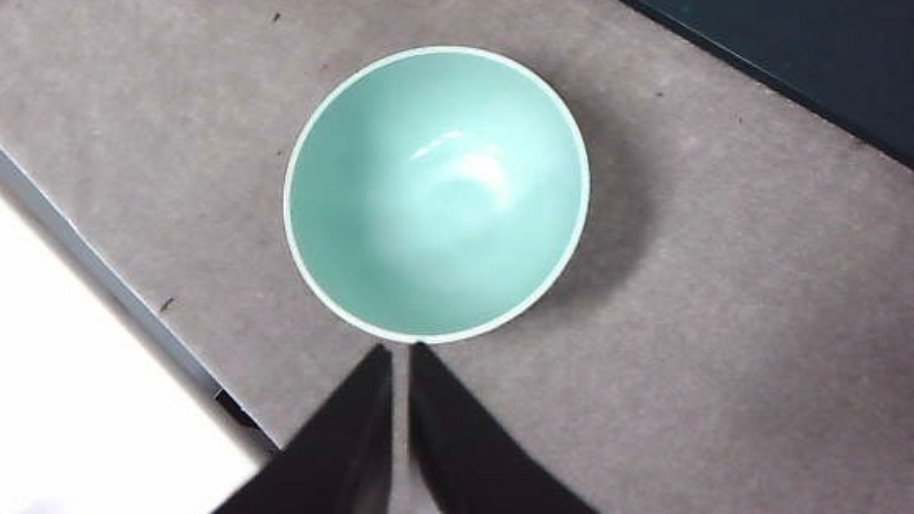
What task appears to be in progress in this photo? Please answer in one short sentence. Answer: The gripper appears to be positioned to grasp the bowl by its rim.
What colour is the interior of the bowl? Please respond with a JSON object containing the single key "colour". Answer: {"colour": "mint green"}
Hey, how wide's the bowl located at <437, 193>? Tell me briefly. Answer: From the image, the width of the bowl located at <437, 193> is estimated at 0.125 m.
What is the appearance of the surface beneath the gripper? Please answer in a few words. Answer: A flat, mottled grey-brown surface
